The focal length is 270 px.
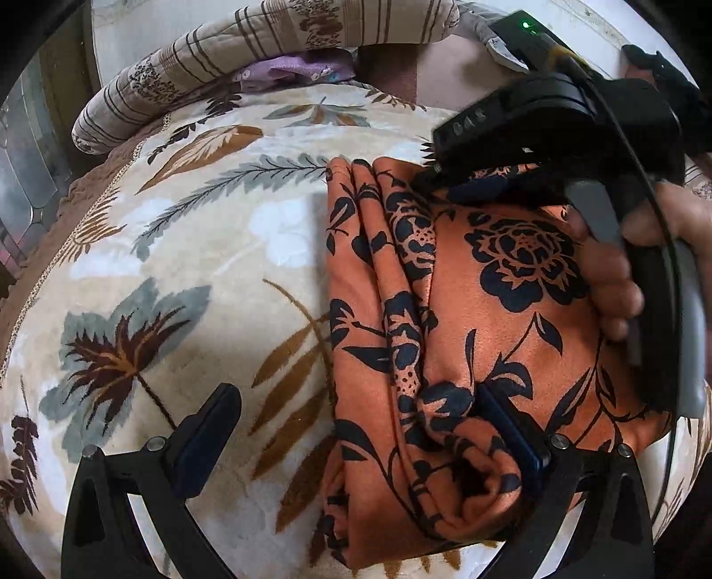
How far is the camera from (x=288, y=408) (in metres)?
0.120

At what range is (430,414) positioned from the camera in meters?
0.087

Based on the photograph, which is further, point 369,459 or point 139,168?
point 139,168

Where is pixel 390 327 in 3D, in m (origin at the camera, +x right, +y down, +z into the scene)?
(0.015, 0.009, 0.113)

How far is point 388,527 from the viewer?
0.068m

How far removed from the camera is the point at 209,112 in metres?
0.336

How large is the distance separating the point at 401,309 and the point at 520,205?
0.119m

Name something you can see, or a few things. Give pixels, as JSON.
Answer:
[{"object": "purple cloth", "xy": [302, 67]}]

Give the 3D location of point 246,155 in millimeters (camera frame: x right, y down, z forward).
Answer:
(-119, -166, 250)

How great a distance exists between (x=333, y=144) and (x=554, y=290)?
0.271 m

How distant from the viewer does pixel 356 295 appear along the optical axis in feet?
0.411

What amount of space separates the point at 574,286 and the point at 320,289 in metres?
0.144

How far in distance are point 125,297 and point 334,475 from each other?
0.183 m

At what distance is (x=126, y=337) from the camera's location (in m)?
0.126

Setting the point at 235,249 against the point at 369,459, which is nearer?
the point at 369,459

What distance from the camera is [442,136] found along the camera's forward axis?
0.108 m

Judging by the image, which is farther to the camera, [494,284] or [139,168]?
[139,168]

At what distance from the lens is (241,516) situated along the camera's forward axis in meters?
0.084
